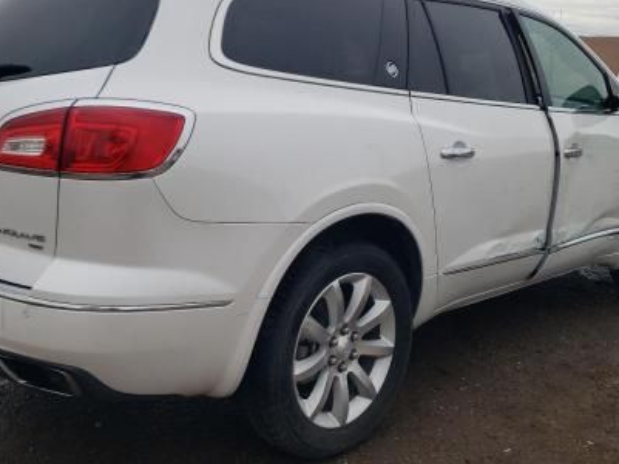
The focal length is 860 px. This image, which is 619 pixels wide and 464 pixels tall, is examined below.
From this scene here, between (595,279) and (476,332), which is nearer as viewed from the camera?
(476,332)

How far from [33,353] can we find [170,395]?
0.43 m

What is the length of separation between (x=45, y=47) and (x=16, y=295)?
0.81m

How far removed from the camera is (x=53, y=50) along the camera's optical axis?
8.85 feet

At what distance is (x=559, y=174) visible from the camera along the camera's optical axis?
402 cm

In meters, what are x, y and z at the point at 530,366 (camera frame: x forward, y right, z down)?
(4.19, 1.06, 0.64)

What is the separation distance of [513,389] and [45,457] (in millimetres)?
2018

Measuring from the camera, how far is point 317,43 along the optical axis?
9.97ft

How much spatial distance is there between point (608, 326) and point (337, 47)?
8.51ft

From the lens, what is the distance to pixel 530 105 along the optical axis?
3933 mm

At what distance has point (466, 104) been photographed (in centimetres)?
355

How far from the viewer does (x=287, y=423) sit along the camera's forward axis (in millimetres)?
2938

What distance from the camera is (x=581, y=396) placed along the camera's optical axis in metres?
3.85

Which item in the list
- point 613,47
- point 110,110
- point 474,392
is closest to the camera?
point 110,110

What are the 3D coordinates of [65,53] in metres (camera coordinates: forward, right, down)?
(2.66, -0.76, -0.56)

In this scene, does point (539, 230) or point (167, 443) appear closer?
point (167, 443)

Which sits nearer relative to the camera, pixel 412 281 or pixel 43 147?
pixel 43 147

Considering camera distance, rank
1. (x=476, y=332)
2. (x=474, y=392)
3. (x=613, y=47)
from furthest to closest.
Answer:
(x=613, y=47) → (x=476, y=332) → (x=474, y=392)

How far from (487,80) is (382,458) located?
167cm

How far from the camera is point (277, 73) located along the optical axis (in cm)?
286

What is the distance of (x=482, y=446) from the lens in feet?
11.0

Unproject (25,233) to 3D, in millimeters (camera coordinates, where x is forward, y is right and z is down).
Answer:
(2550, -844, 4)

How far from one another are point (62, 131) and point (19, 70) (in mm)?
391
